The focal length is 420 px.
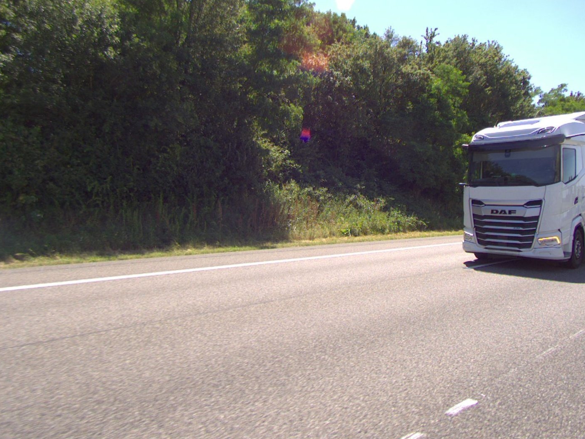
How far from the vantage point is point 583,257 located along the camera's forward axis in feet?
33.3

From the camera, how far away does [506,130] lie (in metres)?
10.5

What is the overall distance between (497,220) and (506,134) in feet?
7.10

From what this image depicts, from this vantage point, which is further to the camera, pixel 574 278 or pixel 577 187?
pixel 577 187

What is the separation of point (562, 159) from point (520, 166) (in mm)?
2724

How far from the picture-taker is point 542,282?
782 cm

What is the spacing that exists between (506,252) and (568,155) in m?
2.67

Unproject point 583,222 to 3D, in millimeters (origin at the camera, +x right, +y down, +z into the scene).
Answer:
(7920, 62, 10144)

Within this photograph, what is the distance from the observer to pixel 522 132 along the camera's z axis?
33.2 feet

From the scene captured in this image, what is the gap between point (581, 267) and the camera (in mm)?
9829

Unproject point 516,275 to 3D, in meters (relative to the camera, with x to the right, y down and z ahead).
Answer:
(5.22, 1.14, 8.63)

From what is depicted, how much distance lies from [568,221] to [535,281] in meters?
2.64

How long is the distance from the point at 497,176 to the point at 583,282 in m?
3.58

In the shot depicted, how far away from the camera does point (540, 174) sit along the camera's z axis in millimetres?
9748

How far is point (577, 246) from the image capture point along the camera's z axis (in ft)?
32.0

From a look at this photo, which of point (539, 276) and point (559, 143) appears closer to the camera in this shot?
point (539, 276)

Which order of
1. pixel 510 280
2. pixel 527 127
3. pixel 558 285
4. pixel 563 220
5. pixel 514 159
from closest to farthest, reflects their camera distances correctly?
pixel 558 285, pixel 510 280, pixel 563 220, pixel 527 127, pixel 514 159

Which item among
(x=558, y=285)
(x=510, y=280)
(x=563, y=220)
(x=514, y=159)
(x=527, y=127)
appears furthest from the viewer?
(x=514, y=159)

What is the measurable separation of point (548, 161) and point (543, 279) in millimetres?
4877

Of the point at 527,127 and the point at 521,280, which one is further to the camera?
the point at 527,127

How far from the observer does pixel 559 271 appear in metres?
9.21

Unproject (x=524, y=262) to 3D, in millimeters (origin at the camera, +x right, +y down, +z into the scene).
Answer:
(6609, 1068, 10584)

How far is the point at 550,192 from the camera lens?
31.1 feet
